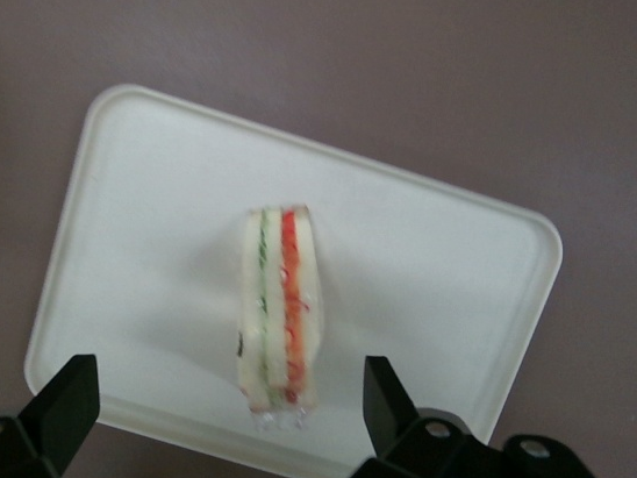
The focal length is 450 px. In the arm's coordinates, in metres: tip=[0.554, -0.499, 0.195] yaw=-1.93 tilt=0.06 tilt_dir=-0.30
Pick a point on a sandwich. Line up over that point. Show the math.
Sandwich: at (280, 305)
Spot straight below the gripper: (250, 268)
Offset right in the picture: about 0.020 m
Offset up in the picture: about -0.019 m
Picture right, in the arm's axes = (cos(yaw), sin(yaw)) = (cos(-1.93), sin(-1.93)) = (-0.352, -0.936)
Picture up, in the arm's axes = (-sin(yaw), cos(yaw)) = (0.936, -0.352)
Move = offset right * picture right + offset up * picture up = 0.020 * (-0.352, -0.936) + (-0.019) * (0.936, -0.352) = (-0.025, -0.012) m
Target = tip + move = (0.554, -0.499) + (-0.025, -0.012) = (0.529, -0.511) m
Distance to move = sqrt((-0.025)^2 + (-0.012)^2) = 0.028 m
Already lined up (within 0.02 m)? 0.028 >= 0.02, so no
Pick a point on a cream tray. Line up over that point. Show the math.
Cream tray: at (416, 258)
Spot straight below the gripper: (250, 268)
Offset right in the picture: about 0.130 m
Offset up in the picture: about -0.001 m
Picture right, in the arm's axes = (cos(yaw), sin(yaw)) = (cos(-1.93), sin(-1.93)) = (-0.352, -0.936)
Picture up, in the arm's axes = (-sin(yaw), cos(yaw)) = (0.936, -0.352)
Move = offset right * picture right + offset up * picture up = 0.130 * (-0.352, -0.936) + (-0.001) * (0.936, -0.352) = (-0.047, -0.121) m
Target = tip + move = (0.554, -0.499) + (-0.047, -0.121) = (0.507, -0.620) m
Distance to move = sqrt((-0.047)^2 + (-0.121)^2) = 0.130 m
Already lined up (within 0.02 m)? 0.130 >= 0.02, so no
